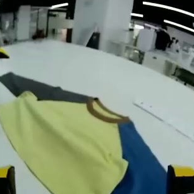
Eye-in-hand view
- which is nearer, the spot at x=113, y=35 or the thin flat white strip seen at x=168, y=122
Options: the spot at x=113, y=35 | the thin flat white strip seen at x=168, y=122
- the thin flat white strip seen at x=168, y=122
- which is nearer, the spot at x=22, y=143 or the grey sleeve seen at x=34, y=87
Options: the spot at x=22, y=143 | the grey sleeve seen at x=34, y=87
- the spot at x=22, y=143
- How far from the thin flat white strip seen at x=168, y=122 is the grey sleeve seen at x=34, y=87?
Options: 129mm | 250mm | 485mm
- 485mm
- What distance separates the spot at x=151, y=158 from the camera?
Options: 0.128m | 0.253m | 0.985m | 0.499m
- 0.253m
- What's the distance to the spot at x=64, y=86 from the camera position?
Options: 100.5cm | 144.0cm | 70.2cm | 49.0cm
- 49.0cm
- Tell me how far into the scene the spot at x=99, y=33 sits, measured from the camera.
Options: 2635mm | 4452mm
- 2635mm
